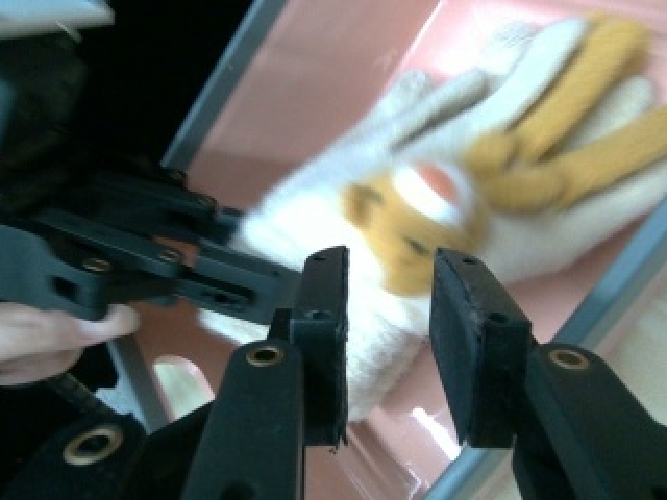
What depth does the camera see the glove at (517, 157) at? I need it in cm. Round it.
approximately 16 centimeters
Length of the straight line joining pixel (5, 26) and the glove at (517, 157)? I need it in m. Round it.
approximately 0.17 meters
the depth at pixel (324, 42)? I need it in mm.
approximately 228 millimeters
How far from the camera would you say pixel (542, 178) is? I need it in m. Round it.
approximately 0.16 meters
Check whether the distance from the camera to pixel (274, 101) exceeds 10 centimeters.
yep
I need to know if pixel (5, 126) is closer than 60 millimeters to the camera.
nope
